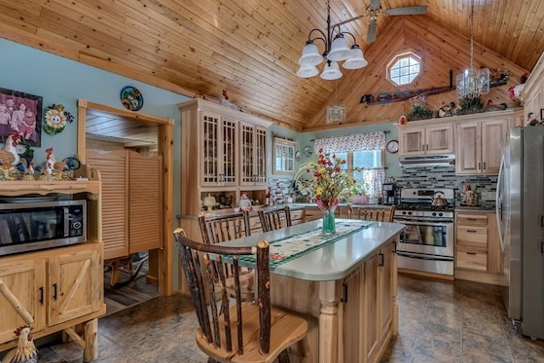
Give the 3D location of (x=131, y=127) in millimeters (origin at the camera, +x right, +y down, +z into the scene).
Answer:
(-2178, -846, 4451)

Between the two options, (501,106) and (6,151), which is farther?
(501,106)

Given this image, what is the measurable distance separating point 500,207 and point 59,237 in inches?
162

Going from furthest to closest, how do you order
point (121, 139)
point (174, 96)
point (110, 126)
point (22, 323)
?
point (121, 139), point (110, 126), point (174, 96), point (22, 323)

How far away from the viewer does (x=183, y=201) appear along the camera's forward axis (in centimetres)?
367

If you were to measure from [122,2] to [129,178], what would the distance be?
1.84 meters

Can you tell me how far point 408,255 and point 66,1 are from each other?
493 centimetres

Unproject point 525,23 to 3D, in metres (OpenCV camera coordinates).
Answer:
(2.84, -1.77, 3.28)

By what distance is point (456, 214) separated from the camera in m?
4.07

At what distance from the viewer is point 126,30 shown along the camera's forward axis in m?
2.77

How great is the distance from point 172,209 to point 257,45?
2.42 m

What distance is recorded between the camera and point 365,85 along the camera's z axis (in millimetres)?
5464

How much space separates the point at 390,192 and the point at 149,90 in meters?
4.09

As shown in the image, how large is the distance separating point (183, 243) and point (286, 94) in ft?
14.0

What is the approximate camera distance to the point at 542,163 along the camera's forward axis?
8.12 ft

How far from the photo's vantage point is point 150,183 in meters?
3.61

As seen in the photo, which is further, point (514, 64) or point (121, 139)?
point (121, 139)

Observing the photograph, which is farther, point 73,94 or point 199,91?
point 199,91

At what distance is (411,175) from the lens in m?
5.03

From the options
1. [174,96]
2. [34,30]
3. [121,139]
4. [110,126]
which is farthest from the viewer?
[121,139]

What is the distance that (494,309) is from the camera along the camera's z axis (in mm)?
3121

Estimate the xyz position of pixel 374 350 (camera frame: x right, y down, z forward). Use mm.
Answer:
(727, 1207, 2078)

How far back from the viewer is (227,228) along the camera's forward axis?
90.5 inches
